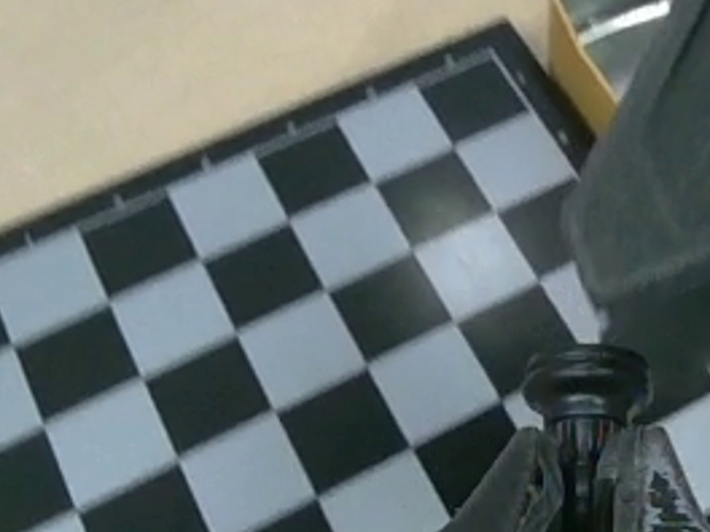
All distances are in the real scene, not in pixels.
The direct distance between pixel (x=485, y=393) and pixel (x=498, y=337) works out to 2.0 cm.
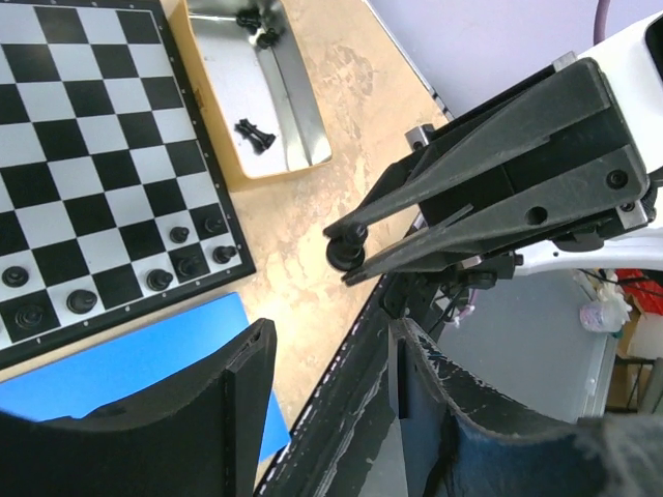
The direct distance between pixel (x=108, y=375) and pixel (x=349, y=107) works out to 41.2 cm.
